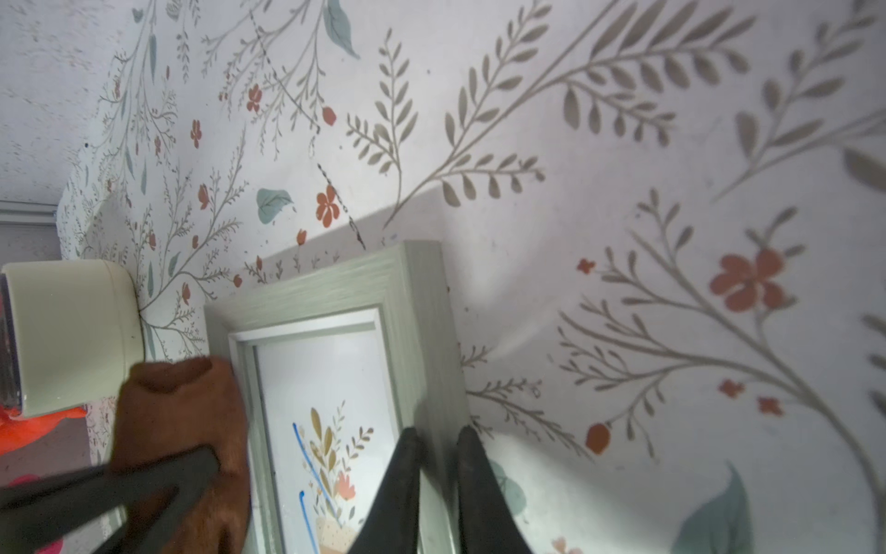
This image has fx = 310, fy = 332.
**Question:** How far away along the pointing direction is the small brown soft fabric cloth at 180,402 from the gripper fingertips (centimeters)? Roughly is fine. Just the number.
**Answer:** 3

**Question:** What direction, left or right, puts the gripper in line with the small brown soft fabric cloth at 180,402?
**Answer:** left

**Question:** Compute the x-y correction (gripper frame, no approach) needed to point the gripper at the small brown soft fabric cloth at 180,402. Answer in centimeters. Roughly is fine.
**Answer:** left: 11, down: 2

